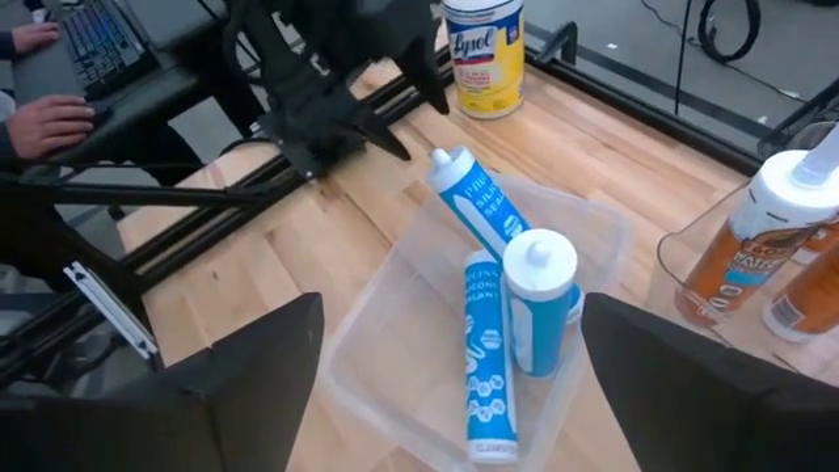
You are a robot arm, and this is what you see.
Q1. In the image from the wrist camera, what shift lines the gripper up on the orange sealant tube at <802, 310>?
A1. Right: 33.1 centimetres, then down: 13.4 centimetres.

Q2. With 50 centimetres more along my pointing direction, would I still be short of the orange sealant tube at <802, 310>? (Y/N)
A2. N.

